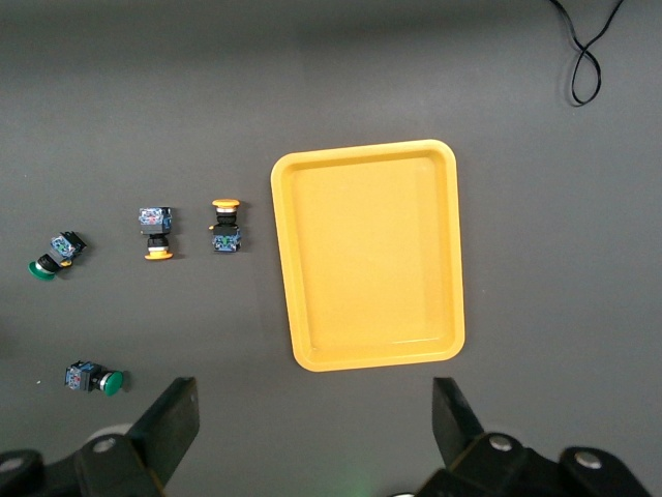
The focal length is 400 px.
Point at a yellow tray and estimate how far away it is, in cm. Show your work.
Pixel: (368, 216)
Edge pixels: (360, 147), (382, 364)
Size in pixels = √((382 - 360)² + (364 - 147)²) = 218 px
Real size ≈ 33.3 cm
Distance from the camera = focal length · real size / size in pixels = 400 · 33.3 / 218 = 61.1 cm
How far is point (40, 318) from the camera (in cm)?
65.6
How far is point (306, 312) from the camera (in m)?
0.636
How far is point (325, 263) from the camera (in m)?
0.623
